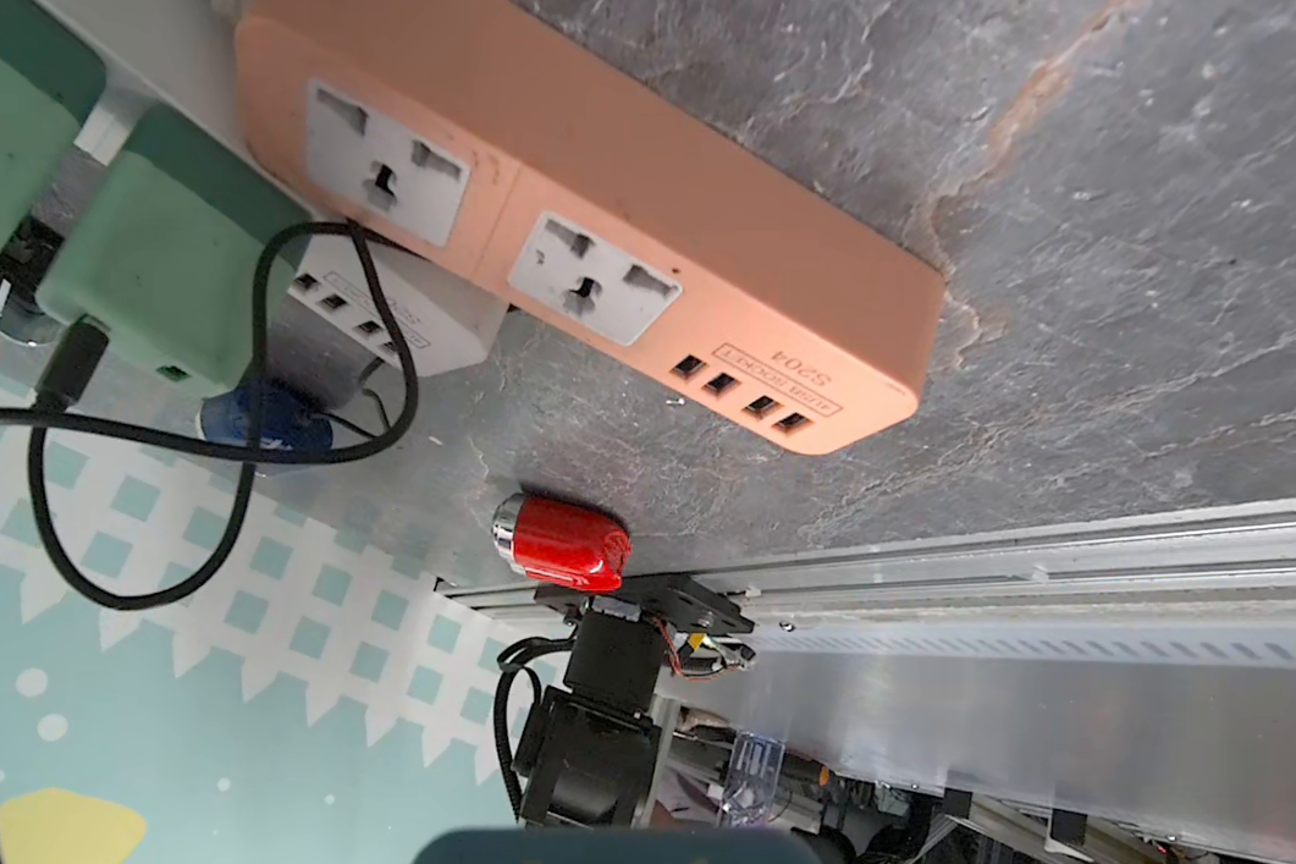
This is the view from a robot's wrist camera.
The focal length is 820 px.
1. Length of the adapter near (456, 128) (centimetres)? Format: JSON
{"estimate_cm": 15.7}
2. What's the minimum gripper opening that fits around the adapter near (456, 128) (centimetres)? Format: JSON
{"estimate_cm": 5.5}
